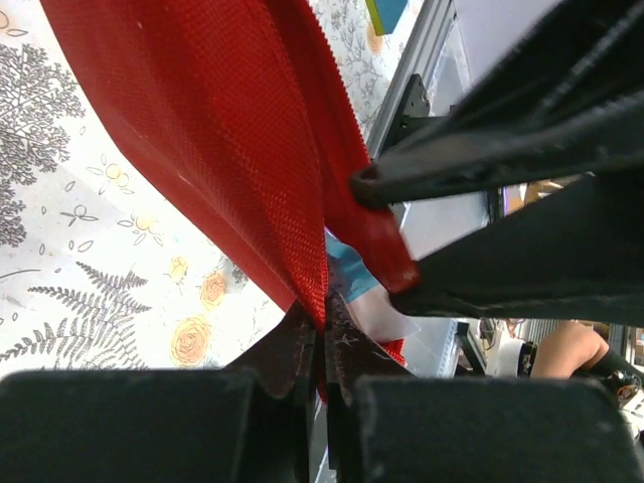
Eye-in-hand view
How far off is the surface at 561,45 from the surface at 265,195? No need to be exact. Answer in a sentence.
It's about 8 centimetres.
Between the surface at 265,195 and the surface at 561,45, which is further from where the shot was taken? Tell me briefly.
The surface at 561,45.
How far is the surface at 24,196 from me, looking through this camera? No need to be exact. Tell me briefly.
About 23 centimetres.
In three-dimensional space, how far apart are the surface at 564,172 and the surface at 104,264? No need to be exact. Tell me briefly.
Looks like 26 centimetres.
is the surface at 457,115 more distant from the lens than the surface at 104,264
No.
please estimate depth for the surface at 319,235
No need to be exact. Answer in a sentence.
I'd estimate 10 centimetres.
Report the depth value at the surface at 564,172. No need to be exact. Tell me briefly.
Maybe 8 centimetres.
